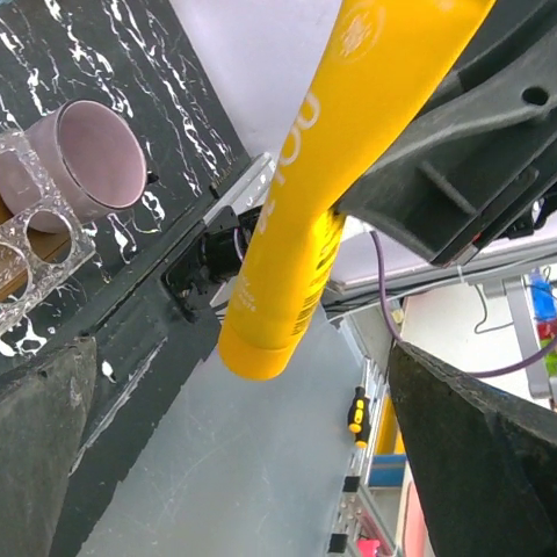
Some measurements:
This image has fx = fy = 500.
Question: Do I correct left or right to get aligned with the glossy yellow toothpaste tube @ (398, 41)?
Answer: right

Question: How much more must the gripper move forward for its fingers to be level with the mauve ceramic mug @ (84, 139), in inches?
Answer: 11.0

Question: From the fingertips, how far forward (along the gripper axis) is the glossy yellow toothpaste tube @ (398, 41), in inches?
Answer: 0.8

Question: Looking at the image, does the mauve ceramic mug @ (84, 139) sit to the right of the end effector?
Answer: no

